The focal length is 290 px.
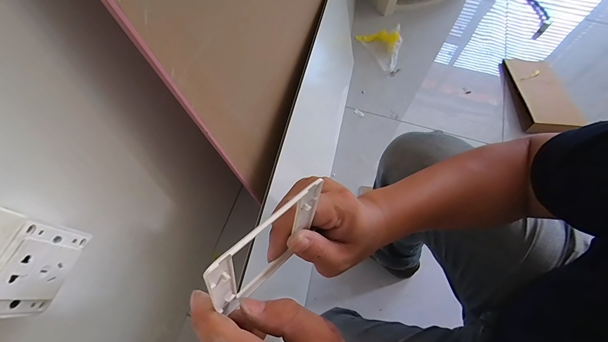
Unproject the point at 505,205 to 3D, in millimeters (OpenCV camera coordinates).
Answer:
(228, 39, 326)

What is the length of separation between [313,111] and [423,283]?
60.2cm

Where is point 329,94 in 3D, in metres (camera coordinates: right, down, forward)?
(0.086, -0.256, 0.971)

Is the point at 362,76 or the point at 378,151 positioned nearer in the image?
the point at 378,151

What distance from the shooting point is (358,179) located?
3.008 feet

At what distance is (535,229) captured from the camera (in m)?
0.386

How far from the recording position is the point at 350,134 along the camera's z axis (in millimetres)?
945

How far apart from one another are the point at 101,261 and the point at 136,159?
15.5 centimetres

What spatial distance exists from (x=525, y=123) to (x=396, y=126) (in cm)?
36.5

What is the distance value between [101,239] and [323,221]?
0.353 metres

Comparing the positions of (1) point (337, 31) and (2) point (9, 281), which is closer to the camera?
(2) point (9, 281)

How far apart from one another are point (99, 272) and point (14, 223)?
216 mm

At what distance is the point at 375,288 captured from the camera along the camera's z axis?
2.517 ft

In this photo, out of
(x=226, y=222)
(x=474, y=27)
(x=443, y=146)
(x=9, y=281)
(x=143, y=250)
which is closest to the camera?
(x=9, y=281)

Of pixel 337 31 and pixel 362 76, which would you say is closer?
pixel 337 31

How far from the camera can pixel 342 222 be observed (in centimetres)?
22.7

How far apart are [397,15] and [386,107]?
329 mm

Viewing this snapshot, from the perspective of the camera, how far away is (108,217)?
0.407 metres

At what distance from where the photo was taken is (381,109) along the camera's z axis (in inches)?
38.44

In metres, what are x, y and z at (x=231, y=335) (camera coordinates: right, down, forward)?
(-0.041, 0.092, 0.161)

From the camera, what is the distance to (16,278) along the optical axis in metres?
0.255

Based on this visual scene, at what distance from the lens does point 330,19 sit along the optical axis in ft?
2.864

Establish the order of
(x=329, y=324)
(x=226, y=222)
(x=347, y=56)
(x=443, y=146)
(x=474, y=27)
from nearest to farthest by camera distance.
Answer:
(x=329, y=324)
(x=443, y=146)
(x=226, y=222)
(x=347, y=56)
(x=474, y=27)
